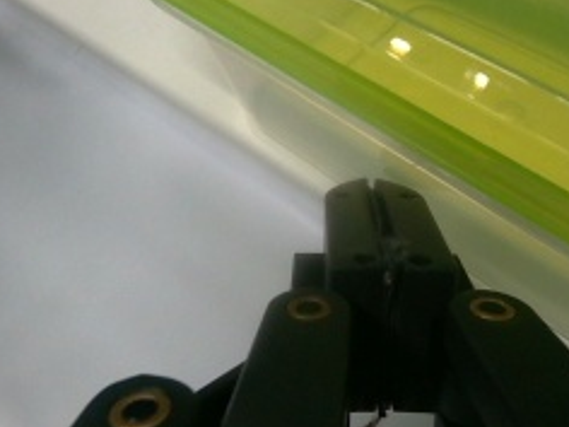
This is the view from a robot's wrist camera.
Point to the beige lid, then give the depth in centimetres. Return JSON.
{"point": null, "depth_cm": null}
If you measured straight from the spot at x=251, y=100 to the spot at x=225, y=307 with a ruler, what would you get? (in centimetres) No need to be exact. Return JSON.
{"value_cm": 5}
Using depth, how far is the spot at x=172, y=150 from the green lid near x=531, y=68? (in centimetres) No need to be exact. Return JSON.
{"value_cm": 11}
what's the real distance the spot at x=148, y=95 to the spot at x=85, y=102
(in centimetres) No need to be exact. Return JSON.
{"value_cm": 3}
